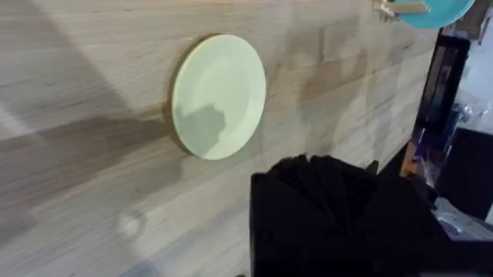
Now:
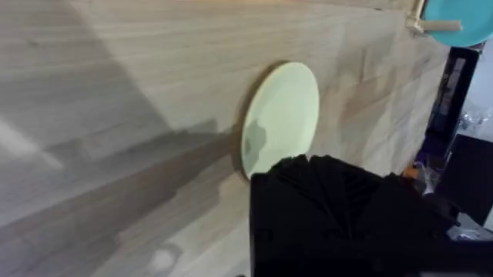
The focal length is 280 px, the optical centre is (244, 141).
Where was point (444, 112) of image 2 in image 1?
[438, 103]
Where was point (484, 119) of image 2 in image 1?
[485, 112]
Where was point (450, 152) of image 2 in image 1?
[450, 146]
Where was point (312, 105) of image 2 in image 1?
[257, 80]
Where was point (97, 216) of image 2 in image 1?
[9, 169]
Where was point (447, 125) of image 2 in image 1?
[441, 116]
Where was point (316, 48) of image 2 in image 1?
[259, 24]
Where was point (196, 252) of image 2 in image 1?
[132, 217]
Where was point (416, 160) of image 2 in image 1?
[416, 154]
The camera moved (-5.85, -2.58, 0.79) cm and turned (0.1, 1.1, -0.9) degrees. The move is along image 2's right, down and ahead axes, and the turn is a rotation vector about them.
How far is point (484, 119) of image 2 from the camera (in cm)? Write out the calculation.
Match in image 1: (485, 112)
Lens distortion: small
Corrected for the turn = (485, 112) rotated by (-0.1, -1.1, 0.9) degrees = (476, 117)
Disparity in x = 476 - 484 = -8 px, too small to triangulate
Depth ≈ 213.6 cm
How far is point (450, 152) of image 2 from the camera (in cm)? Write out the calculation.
Match in image 1: (450, 146)
Lens distortion: small
Corrected for the turn = (450, 146) rotated by (-0.1, -1.1, 0.9) degrees = (442, 150)
Disparity in x = 442 - 450 = -8 px, too small to triangulate
Depth ≈ 223.0 cm
